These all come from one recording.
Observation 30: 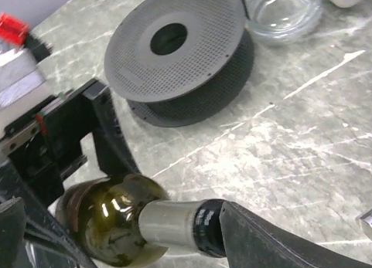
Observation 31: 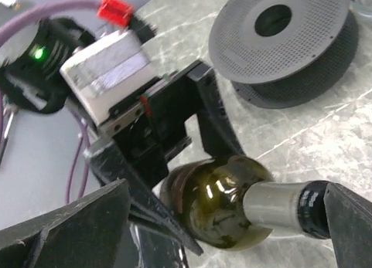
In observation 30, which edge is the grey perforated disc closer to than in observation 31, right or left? Left.
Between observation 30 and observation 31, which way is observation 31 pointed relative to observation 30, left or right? Left.
